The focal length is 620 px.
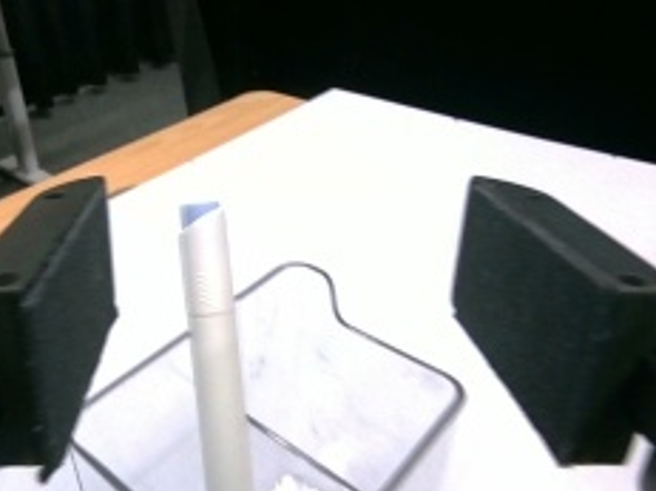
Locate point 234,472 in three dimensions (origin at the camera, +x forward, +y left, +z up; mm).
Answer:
(166, 26, -62)

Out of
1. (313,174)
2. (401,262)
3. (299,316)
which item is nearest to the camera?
(299,316)

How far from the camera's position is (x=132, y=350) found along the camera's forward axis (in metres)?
0.300

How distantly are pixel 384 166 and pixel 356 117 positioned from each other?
3.76 inches

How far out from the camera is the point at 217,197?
0.433 metres

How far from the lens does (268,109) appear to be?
2.024 feet

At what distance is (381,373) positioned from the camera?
186 millimetres

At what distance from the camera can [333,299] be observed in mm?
188

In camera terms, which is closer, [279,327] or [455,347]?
[279,327]

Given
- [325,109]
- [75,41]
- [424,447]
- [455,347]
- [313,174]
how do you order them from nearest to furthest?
[424,447], [455,347], [313,174], [325,109], [75,41]

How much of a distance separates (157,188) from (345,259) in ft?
0.513

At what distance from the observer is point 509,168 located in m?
0.484

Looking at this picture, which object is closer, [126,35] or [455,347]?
[455,347]

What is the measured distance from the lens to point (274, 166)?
0.476 metres

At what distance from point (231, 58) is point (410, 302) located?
99.3cm

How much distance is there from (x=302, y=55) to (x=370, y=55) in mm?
161

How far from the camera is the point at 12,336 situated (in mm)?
71

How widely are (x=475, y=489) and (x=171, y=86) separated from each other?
2516mm

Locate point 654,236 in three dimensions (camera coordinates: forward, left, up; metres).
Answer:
(0.410, -0.199, 0.005)

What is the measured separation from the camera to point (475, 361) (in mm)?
309

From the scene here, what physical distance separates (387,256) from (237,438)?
22.7cm

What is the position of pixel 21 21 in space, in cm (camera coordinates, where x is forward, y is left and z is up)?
(203.6, 107.4, 79.0)

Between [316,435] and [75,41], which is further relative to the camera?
[75,41]
